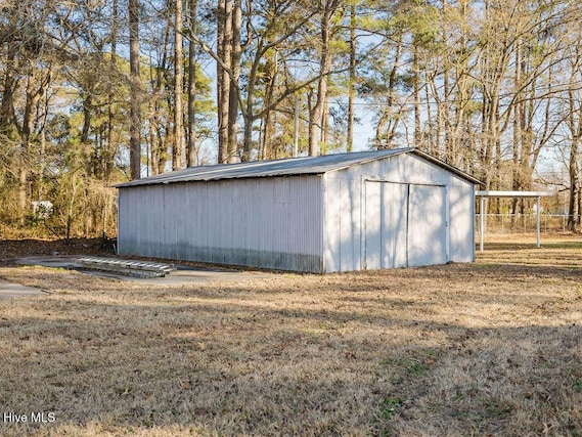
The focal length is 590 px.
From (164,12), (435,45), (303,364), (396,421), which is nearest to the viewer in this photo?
(396,421)

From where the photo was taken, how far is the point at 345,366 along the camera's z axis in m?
5.33

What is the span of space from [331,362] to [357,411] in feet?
4.30

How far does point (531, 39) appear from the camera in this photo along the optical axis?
30.4 metres

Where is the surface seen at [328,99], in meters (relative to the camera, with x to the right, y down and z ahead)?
(2.01, -6.31, 31.37)

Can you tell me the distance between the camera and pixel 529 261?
17.0 m

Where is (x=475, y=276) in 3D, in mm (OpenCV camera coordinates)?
(4047, 1282, 12994)

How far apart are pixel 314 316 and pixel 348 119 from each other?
79.3 ft

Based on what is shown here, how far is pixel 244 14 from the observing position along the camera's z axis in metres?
25.0

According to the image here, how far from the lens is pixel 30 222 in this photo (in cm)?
2077

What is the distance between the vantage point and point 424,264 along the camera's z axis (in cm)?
1589

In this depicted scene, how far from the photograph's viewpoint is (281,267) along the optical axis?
13905mm

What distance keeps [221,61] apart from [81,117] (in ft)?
39.9

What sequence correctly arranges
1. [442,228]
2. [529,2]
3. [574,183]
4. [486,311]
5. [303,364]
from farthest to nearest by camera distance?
[574,183] > [529,2] > [442,228] > [486,311] > [303,364]

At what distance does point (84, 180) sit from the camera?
20769 mm

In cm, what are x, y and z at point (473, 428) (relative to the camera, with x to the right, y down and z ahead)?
(121, 139, 392)

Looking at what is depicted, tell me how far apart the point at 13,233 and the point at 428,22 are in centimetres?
1711

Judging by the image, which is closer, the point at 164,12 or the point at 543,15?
the point at 164,12

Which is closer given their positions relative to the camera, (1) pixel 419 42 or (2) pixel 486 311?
(2) pixel 486 311

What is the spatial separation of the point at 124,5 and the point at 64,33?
8.96 feet

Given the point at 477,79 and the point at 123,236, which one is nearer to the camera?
the point at 123,236

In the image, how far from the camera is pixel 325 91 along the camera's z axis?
94.8 feet

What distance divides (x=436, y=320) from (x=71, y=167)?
53.8 ft
